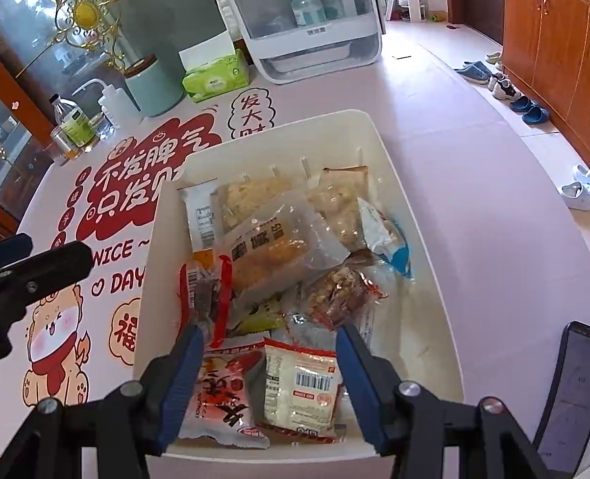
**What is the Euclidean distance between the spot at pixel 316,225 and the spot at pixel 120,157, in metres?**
0.533 metres

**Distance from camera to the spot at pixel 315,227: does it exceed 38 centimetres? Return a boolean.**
false

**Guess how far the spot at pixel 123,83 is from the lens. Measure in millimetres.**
620 millimetres

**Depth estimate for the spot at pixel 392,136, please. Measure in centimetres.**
39.1 centimetres

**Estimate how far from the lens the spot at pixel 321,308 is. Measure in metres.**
0.234 metres

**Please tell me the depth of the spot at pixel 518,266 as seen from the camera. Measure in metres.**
0.254 metres

